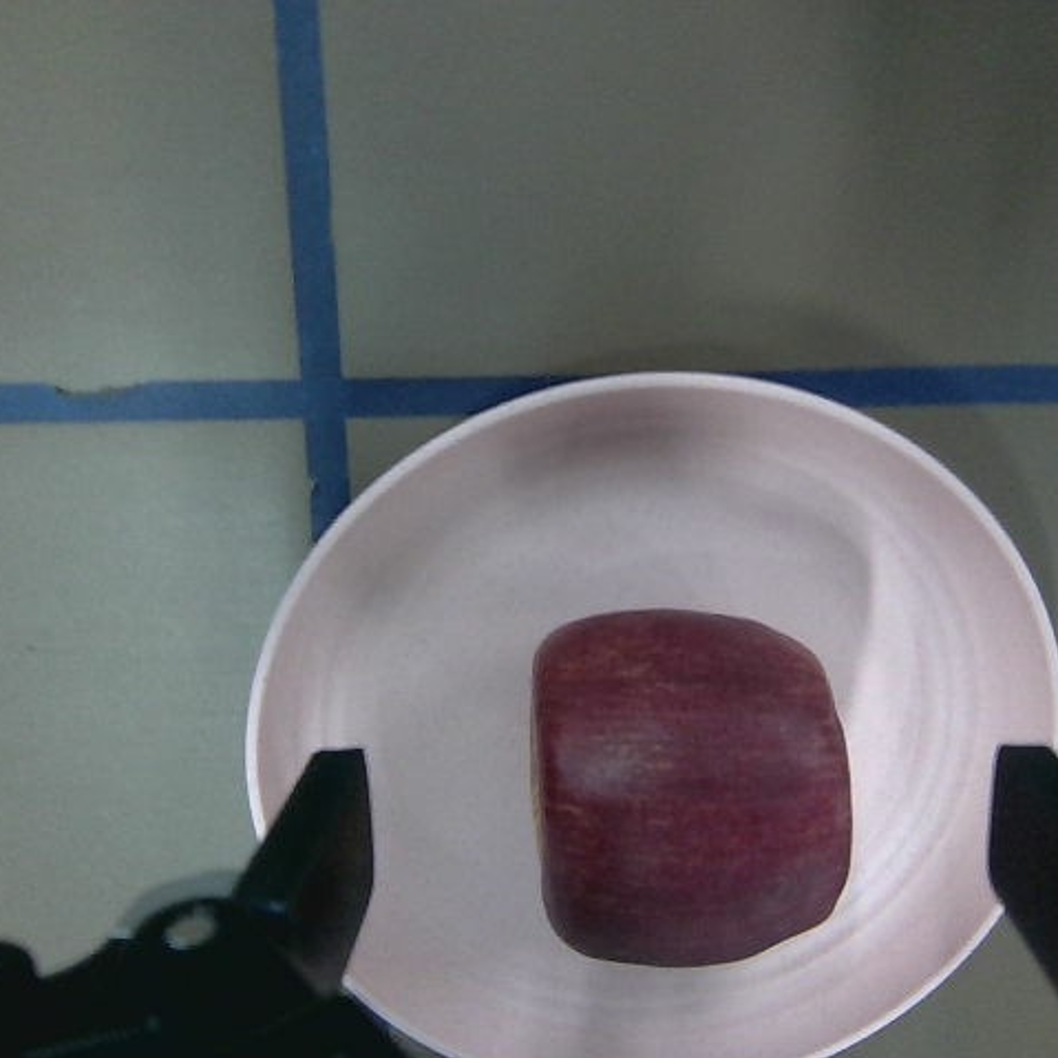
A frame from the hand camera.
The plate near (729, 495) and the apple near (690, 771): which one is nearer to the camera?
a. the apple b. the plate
a
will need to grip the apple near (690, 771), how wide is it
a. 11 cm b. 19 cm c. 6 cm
c
